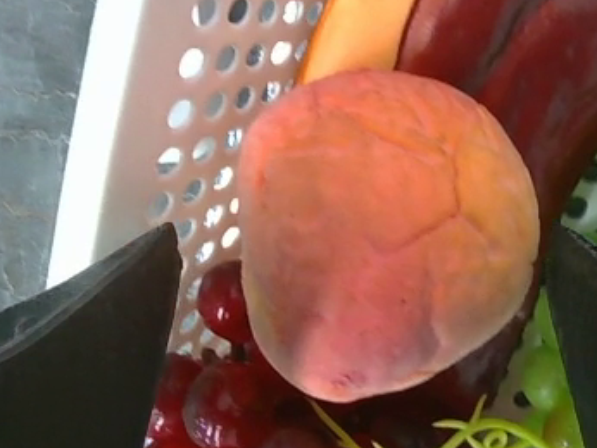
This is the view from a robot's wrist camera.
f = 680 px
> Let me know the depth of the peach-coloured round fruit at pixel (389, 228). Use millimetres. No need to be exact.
It's roughly 112 mm from the lens.
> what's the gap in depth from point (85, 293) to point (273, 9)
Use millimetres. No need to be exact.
It's 44 mm deeper.
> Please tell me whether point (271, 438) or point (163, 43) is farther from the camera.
That's point (271, 438).
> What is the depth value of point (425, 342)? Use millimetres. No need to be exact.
Its depth is about 116 mm.
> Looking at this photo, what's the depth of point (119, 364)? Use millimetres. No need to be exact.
Somewhere near 121 mm.
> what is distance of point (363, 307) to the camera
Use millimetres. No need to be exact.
114 mm.
